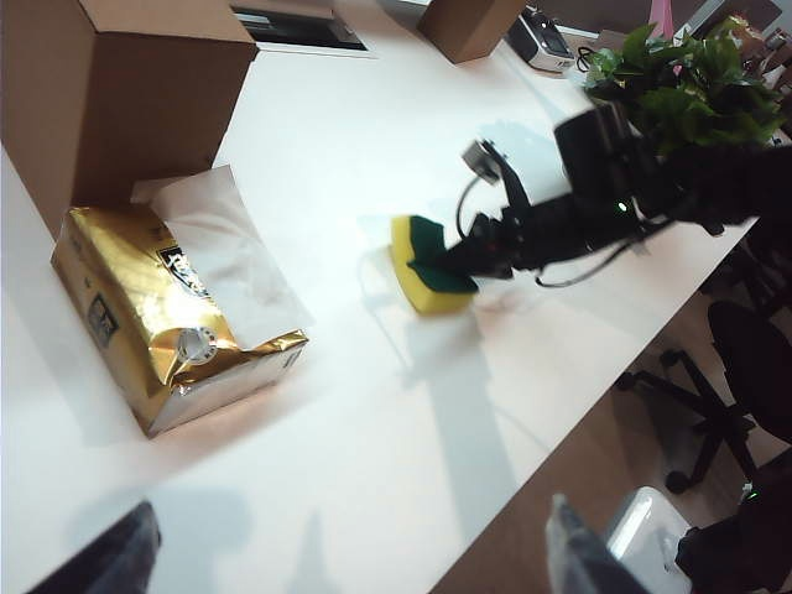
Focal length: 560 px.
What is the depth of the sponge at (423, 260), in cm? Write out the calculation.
True size ≈ 10.9 cm
Edge pixels: (398, 217), (453, 311)
Size in the image = sqrt((453 - 398)^2 + (311 - 217)^2) = 109 px
Distance = focal length * true size / size in the image = 560 * 10.9 / 109 = 56.0 cm
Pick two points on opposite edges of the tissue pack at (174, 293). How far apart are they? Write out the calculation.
True size ≈ 13.9 cm
Edge pixels: (128, 207), (233, 401)
Size in the image = sqrt((233 - 128)^2 + (401 - 207)^2) = 221 px
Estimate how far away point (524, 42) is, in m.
1.18
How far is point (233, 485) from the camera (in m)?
0.35
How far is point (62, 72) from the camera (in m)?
0.30
